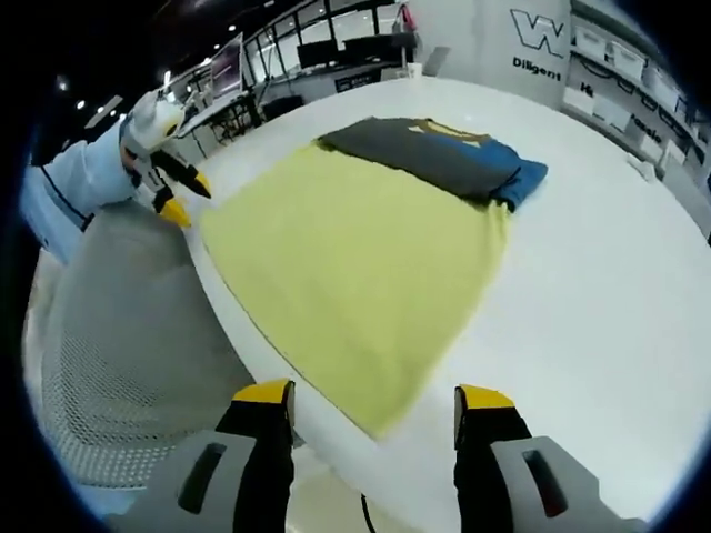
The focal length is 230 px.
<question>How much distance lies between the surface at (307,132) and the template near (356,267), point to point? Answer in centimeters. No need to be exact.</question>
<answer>39</answer>
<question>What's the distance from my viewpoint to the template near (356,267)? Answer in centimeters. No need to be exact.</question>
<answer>20</answer>
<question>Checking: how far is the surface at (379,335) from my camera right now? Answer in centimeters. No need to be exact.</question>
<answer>16</answer>
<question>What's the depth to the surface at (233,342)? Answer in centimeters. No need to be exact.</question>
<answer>17</answer>
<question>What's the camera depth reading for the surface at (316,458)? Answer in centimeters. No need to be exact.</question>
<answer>12</answer>
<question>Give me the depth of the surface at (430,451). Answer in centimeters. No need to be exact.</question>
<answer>11</answer>
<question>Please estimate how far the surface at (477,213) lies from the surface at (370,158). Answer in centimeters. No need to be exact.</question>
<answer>17</answer>
